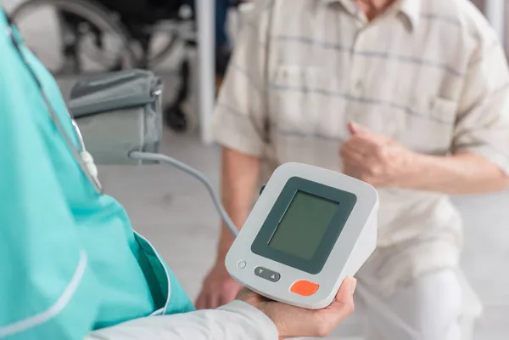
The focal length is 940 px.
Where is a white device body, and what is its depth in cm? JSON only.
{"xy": [338, 257], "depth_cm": 95.7}
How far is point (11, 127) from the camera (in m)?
0.783
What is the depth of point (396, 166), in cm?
125.1
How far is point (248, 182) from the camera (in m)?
1.415
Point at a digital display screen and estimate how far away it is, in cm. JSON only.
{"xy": [304, 225], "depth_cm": 99.8}
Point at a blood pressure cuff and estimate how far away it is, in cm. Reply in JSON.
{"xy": [119, 114], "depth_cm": 107.7}
